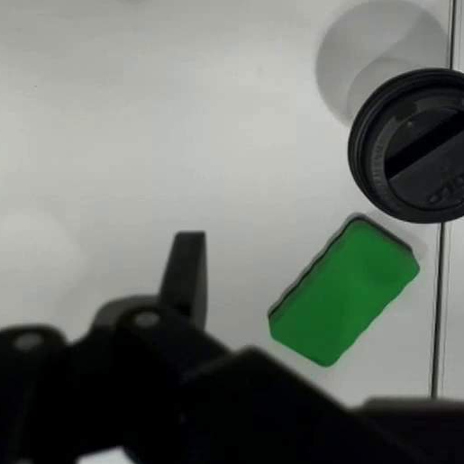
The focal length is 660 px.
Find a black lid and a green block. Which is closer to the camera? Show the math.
Black lid: pixel (431, 149), depth ≈ 31.1 cm
Green block: pixel (345, 294), depth ≈ 43.8 cm
Compare the depths: 31.1 < 43.8
Closer to the camera: black lid
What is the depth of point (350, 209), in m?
0.433
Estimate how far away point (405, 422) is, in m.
0.092
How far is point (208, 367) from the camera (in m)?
0.096
